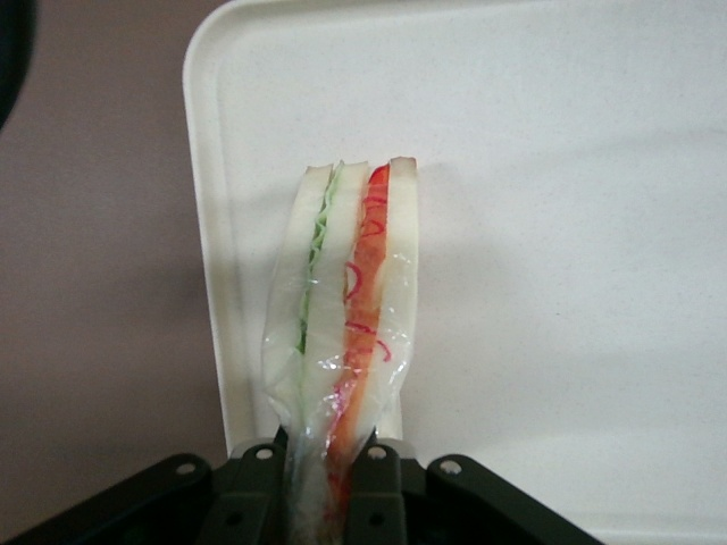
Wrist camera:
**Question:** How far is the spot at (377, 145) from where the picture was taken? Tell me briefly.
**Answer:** It's 7.8 inches away.

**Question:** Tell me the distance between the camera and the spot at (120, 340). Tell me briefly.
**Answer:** The depth is 9.1 inches.

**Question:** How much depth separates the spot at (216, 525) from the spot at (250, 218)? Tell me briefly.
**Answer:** The spot at (250, 218) is 5.0 inches farther back.

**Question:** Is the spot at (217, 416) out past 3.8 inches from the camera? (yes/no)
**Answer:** Yes

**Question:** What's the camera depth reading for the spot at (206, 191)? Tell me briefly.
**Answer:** Somewhere near 8.1 inches.

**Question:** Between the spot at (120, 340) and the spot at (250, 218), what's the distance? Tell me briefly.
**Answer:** The distance is about 3.9 inches.

